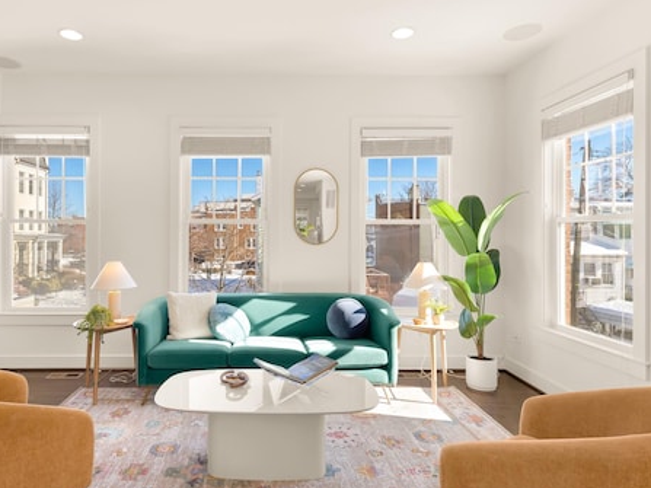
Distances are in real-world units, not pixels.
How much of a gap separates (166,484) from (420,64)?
146 inches

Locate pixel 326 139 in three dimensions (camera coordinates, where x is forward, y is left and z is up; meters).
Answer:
(4.40, 0.00, 0.97)

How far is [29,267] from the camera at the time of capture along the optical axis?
419 centimetres

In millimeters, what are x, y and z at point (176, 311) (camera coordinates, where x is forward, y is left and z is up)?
(3705, 1197, -537)

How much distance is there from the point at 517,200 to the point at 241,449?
3.27 metres

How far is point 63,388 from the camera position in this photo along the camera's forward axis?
12.0 feet

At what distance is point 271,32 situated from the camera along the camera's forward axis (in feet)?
11.1

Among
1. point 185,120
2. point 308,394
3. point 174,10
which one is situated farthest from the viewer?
point 185,120

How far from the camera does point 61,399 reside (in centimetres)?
340

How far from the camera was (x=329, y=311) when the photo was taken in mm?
3936

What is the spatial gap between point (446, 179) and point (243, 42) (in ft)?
7.35

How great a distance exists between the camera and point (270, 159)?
436 cm

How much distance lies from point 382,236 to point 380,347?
128cm

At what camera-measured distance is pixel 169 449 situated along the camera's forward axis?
266cm

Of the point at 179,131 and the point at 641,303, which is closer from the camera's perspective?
the point at 641,303

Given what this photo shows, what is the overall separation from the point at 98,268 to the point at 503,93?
160 inches

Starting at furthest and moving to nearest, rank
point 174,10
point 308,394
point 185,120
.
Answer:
point 185,120 > point 174,10 > point 308,394

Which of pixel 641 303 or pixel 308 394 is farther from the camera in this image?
pixel 641 303

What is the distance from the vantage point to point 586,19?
346 centimetres

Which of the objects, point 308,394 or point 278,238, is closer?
point 308,394

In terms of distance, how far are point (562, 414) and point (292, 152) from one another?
3.07m

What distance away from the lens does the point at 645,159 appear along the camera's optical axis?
300 centimetres

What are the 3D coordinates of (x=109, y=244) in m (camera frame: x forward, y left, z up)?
(4.18, 1.99, 0.00)
